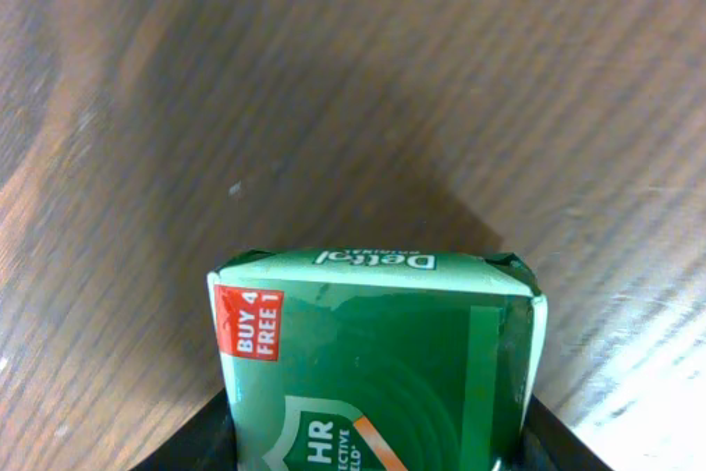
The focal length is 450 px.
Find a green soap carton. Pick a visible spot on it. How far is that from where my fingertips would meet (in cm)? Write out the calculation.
Where the fingertips would meet: at (376, 414), depth ≈ 9.5 cm
Green soap carton: at (379, 342), depth ≈ 6.4 cm
Forward = object depth − fingertip depth = 6.4 − 9.5 = -3.1 cm
Right of the fingertips ≈ 0.1 cm
Down from the fingertips ≈ -2.2 cm
Total distance = √(forward² + right² + down²) = √((-3.1)² + 0.1² + (-2.2)²) = 3.8 cm
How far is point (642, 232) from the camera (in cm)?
8.7
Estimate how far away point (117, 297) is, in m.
0.107
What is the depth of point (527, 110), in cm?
8.6
